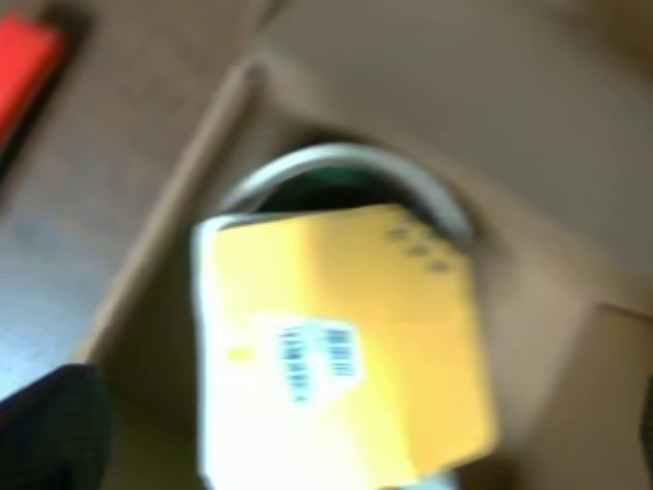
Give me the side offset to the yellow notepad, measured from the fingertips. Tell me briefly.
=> Close to 0.3 in to the left.
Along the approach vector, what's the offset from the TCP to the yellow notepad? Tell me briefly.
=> 3.0 in.
